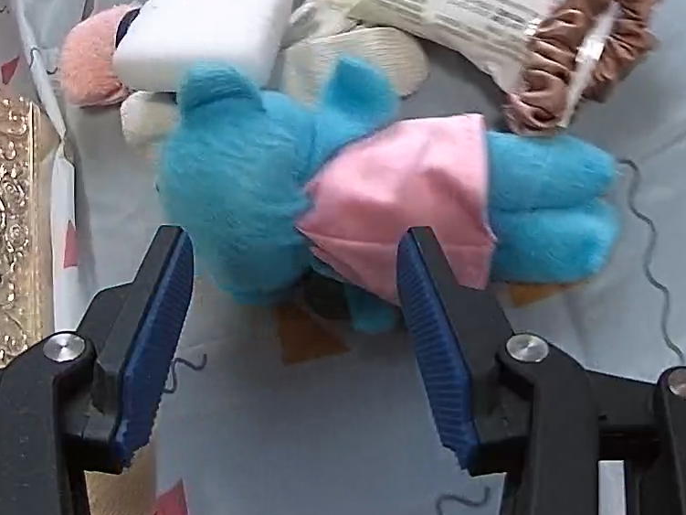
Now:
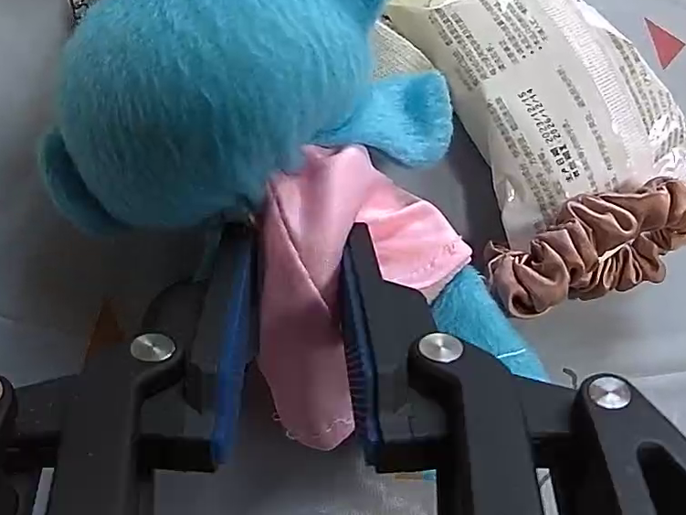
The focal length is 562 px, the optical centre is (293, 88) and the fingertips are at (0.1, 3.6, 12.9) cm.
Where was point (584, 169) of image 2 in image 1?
[524, 12]
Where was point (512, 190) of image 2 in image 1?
[487, 62]
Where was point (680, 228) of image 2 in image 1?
out of view
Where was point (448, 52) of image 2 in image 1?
[392, 12]
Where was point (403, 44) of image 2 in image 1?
[363, 25]
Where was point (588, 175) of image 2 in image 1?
[530, 13]
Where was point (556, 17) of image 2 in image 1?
out of view
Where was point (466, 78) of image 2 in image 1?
[411, 19]
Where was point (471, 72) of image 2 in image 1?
[411, 13]
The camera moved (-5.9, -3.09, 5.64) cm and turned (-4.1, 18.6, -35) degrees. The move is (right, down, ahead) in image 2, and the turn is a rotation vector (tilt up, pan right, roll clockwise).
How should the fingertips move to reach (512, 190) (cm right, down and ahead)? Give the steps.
In image 1: (487, 62)
Lens distortion: large, but it mostly cancels out here
Without the rotation = (487, 62) rotated by (4.1, -18.6, 35) degrees = (301, 83)
Disparity in x = 301 - 512 = -211 px
Pixels from centre = 301 - 293 = 8 px
Depth = (focal length * move right - pixels from centre * move ahead) / disparity = (562 * (-5.9) - 8 * 5.64) / (-211) = (-3315.8 - 45.12) / (-211) = -3360.92 / (-211) = 15.9 cm
Right of the camera ≈ 6.7 cm
Down from the camera ≈ 3.1 cm
Offset = (right, down, depth) - fingertips = (6.7, 3.1, 15.9) - (0.1, 3.6, 12.9) = (6.6, -0.5, 3.0) cm
Between the fingers? no
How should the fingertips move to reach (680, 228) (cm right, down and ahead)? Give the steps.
In image 1: out of view, so can't triangulate
Depth ≈ 13.6 cm
Right of the camera ≈ 11.7 cm
Down from the camera ≈ 4.2 cm
Offset = (right, down, depth) - fingertips = (11.7, 4.2, 13.6) - (0.1, 3.6, 12.9) = (11.6, 0.6, 0.7) cm
Between the fingers? no
